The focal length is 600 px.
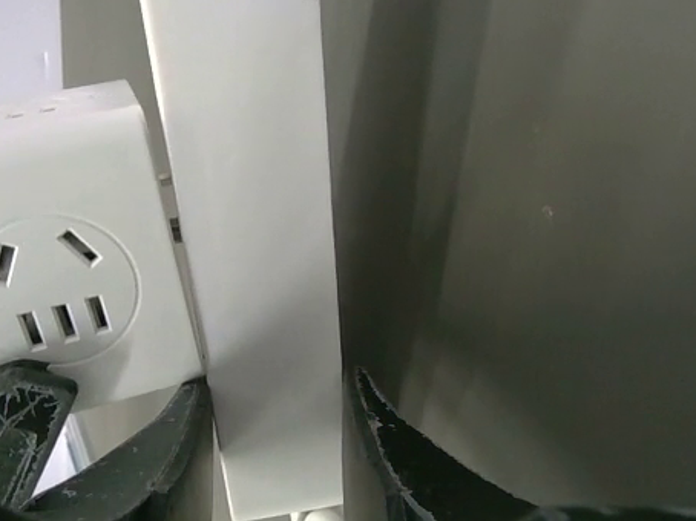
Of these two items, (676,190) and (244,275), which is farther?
(244,275)

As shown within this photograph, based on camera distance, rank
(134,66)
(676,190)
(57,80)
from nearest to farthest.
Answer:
(676,190) < (134,66) < (57,80)

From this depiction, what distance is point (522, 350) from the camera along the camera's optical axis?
123 millimetres

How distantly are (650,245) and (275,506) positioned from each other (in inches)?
4.07

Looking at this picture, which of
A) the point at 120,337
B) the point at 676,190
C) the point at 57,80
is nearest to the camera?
the point at 676,190

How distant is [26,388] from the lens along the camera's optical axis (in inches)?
4.24

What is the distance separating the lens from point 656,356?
0.328 feet

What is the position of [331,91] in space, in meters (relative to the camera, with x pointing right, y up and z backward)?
(-0.005, 0.047, -0.170)

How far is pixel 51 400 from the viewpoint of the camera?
111 millimetres

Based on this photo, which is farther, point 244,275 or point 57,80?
point 57,80

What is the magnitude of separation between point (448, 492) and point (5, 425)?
8.6 cm

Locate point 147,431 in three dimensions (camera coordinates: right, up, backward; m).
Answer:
(-0.033, -0.028, -0.096)

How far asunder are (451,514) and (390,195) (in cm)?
9.8

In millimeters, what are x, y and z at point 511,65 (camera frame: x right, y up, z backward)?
(31, 37, -119)

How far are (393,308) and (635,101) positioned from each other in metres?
0.07

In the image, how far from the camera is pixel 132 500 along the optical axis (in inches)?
2.64

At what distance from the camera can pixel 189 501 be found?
0.07m

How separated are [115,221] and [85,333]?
0.92 inches

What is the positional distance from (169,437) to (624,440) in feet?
0.26

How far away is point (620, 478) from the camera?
107 mm

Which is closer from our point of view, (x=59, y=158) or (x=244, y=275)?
(x=59, y=158)

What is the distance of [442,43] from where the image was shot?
0.439ft

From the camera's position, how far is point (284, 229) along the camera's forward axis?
0.405 feet
